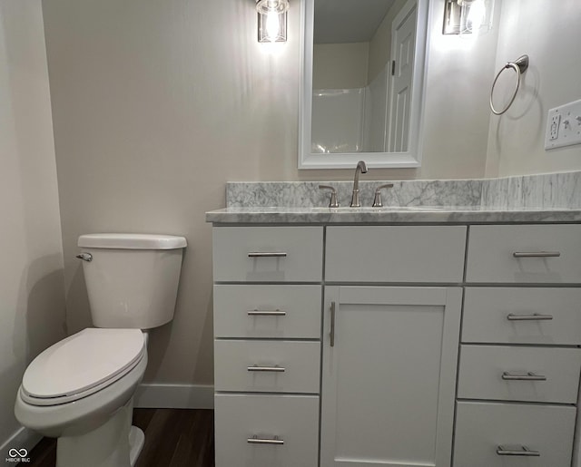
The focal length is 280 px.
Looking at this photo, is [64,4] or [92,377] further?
[64,4]

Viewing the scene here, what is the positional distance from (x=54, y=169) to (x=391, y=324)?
151 centimetres

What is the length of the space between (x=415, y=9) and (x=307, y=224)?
1.05m

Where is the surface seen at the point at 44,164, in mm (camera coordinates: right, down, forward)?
(-1046, -294, 1196)

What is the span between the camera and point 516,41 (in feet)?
3.45

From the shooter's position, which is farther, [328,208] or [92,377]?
[328,208]

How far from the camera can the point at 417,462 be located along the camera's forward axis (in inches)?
33.7

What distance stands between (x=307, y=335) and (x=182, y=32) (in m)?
1.30

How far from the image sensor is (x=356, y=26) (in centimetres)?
115

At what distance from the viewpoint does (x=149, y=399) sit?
1.33 meters

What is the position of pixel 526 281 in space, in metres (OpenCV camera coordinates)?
(0.65, 0.13, 0.78)

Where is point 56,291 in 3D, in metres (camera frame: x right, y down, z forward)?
(-1.06, 0.26, 1.27)

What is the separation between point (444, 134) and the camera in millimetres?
1198

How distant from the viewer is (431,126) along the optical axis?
120cm

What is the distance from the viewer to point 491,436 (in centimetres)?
83

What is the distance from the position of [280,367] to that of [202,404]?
746mm

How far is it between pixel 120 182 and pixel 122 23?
0.66m

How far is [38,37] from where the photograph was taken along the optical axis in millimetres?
1162

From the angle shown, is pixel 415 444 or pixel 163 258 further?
pixel 163 258

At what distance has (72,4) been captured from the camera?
1169mm

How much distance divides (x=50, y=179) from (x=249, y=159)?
87cm
